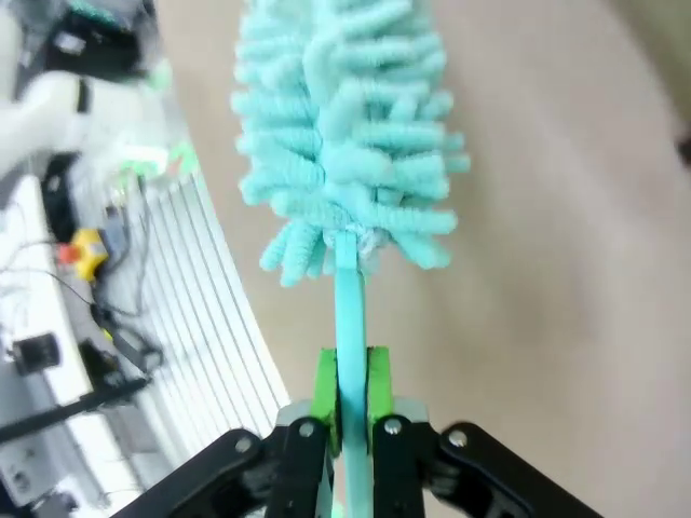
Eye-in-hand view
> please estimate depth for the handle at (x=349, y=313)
Approximately 11.9 centimeters.
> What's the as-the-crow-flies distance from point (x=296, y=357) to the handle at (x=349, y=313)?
Approximately 26.3 centimeters.
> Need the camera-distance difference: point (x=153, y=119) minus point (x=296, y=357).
Approximately 16.7 centimeters.
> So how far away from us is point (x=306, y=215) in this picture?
Approximately 11.0 centimeters.
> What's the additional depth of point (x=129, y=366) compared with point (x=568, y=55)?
Approximately 44.9 centimeters.
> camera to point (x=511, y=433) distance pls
Approximately 28.9 centimeters.
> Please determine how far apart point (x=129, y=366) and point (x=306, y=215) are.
Approximately 75.4 centimeters.
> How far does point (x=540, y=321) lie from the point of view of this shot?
Approximately 27.5 centimeters.
